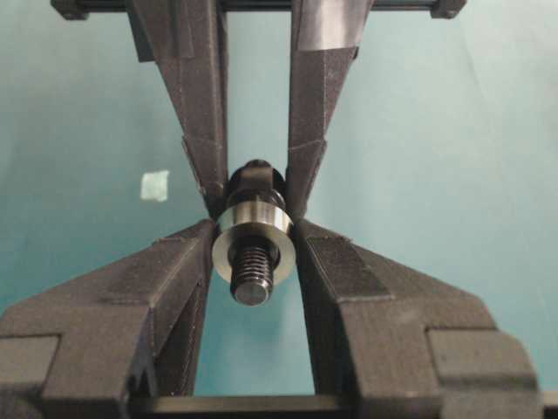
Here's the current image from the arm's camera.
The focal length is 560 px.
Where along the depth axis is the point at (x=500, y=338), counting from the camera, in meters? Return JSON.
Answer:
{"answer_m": 0.074}
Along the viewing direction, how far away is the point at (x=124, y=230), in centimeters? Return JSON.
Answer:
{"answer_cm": 23.6}
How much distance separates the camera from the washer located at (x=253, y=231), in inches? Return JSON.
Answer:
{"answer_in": 6.0}
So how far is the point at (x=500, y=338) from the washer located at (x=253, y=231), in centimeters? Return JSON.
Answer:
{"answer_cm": 8.5}
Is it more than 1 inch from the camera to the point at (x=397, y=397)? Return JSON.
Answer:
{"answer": true}
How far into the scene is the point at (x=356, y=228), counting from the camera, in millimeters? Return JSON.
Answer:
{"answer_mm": 256}
